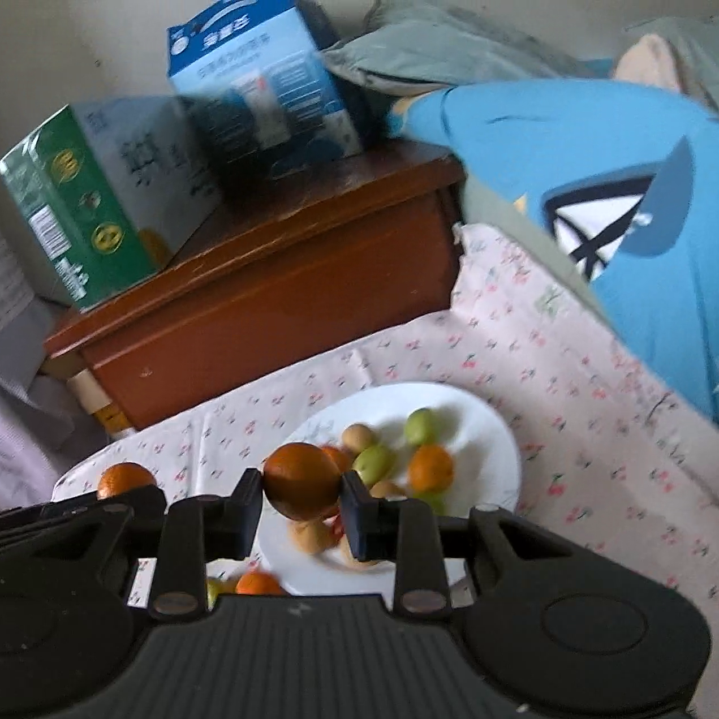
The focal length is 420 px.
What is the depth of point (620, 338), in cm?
19.2
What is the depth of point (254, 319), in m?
0.445
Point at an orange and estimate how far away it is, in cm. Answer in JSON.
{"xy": [431, 468], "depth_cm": 26.7}
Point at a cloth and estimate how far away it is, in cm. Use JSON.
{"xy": [623, 468], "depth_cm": 21.8}
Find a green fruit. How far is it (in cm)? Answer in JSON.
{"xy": [422, 422], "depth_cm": 30.7}
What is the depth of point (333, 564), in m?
0.269
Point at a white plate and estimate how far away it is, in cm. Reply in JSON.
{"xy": [481, 445], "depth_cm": 28.9}
